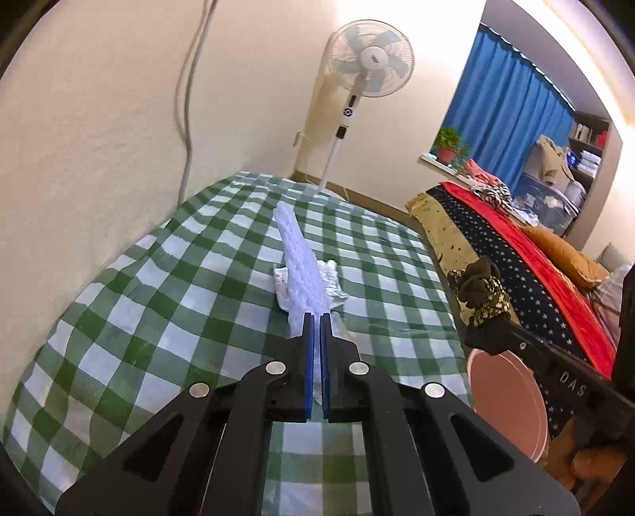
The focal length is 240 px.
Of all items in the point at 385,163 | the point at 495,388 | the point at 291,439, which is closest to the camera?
the point at 291,439

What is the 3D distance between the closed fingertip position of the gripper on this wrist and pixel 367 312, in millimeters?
191

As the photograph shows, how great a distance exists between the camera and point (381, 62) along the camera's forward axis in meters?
0.834

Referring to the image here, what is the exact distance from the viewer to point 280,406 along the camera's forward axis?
0.212ft

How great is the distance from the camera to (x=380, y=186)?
155.5 cm

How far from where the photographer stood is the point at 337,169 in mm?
1506

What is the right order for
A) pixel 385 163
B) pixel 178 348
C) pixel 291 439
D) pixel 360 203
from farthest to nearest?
pixel 360 203 > pixel 385 163 > pixel 178 348 > pixel 291 439

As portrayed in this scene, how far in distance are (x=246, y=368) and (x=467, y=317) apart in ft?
1.906

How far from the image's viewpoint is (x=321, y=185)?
1.366 metres

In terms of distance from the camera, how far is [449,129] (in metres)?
1.496

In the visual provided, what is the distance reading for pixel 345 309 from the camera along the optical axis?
29.9cm

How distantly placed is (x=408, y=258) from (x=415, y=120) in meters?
1.271

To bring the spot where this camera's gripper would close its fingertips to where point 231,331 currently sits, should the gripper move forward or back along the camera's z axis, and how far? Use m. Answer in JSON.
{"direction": "forward", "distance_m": 0.090}

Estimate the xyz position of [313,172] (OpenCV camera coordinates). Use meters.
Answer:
(-0.024, -0.570, 1.539)

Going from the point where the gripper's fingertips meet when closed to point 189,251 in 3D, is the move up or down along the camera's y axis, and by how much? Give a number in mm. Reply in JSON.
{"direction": "up", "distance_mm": 45}

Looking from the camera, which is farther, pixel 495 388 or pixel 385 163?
pixel 385 163

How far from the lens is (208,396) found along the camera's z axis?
6.2cm

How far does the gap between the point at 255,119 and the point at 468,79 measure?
2207 millimetres

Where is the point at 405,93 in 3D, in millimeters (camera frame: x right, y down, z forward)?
(537, -1009, 1173)

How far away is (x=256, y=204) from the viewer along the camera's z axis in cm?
43.3

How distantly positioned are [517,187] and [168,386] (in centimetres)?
295.2

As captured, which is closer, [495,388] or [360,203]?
[495,388]

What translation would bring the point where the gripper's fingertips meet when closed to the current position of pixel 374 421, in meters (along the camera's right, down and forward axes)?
(0.016, 0.009, -0.076)

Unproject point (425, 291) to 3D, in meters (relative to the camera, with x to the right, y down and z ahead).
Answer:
(0.183, 0.054, 0.383)

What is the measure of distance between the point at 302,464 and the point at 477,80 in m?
2.680

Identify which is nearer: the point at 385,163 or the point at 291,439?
the point at 291,439

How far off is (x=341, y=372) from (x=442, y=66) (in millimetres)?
1747
